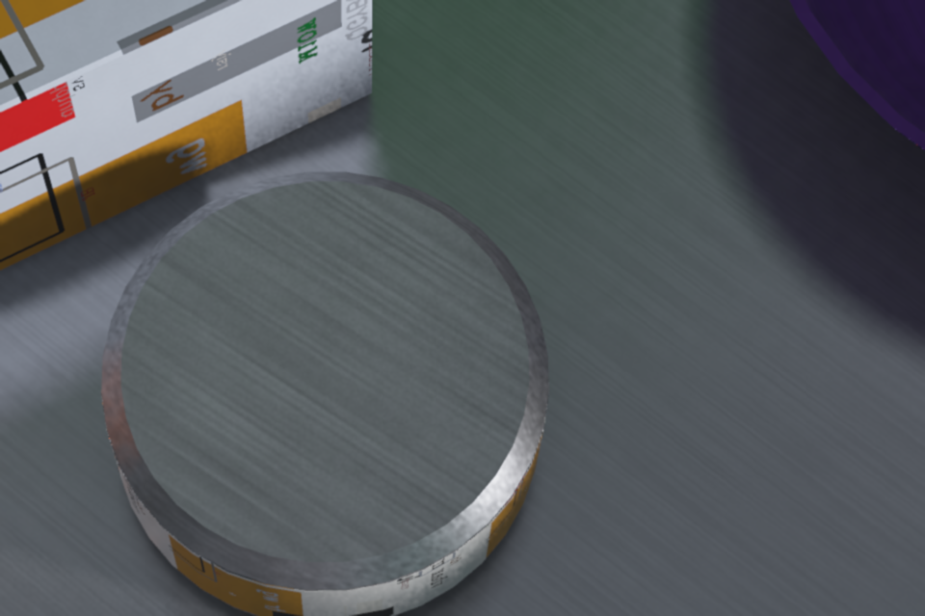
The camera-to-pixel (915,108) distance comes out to 49.4 cm.
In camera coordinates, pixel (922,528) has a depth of 48.0 cm.
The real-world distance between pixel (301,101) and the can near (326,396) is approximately 7.7 cm.
